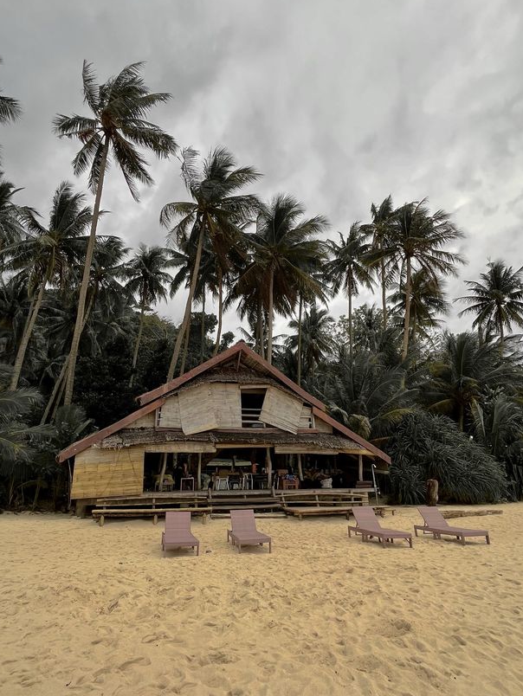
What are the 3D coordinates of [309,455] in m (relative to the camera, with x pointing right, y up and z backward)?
(2.33, -5.22, -20.15)

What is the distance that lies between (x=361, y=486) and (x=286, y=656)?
1222cm

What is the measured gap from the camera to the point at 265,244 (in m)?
23.4

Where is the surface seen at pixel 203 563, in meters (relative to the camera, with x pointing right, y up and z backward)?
(-1.07, -4.00, -7.72)

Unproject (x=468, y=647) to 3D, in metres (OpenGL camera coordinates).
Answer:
(2.22, -3.22, -4.48)

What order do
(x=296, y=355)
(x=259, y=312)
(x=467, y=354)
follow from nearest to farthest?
(x=467, y=354) < (x=259, y=312) < (x=296, y=355)

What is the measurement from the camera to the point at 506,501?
1912 cm

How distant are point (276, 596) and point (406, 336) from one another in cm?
1998

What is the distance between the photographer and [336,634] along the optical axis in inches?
188

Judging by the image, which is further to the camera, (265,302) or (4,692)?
(265,302)

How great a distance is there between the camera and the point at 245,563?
7764mm

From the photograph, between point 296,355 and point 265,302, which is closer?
point 265,302

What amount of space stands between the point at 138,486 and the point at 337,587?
8.72 metres

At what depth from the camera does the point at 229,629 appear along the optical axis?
489 centimetres

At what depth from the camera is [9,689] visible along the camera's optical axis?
144 inches

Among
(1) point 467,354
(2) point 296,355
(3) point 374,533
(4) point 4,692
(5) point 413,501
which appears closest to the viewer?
(4) point 4,692

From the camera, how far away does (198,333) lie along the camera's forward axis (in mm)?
33013

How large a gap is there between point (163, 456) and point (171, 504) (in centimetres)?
170

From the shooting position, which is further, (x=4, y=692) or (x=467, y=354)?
(x=467, y=354)

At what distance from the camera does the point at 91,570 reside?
7.18 metres

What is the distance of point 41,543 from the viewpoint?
31.1 ft

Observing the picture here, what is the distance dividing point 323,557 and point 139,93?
19.0m

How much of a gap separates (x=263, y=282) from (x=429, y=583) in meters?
19.0
